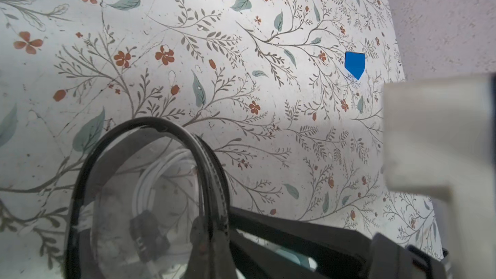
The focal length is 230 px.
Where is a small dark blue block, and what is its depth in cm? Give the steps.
Location: (354, 59)
Opposite edges: (355, 52), (355, 77)
Size in the image = 77 - 52 = 25 px
Physical size ≈ 4.2 cm
Distance from the camera = focal length × physical size / size in the image = 230 × 4.2 / 25 = 38.6 cm
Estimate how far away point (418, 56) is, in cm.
52.3
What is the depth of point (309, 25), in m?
0.319
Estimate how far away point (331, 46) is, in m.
0.342
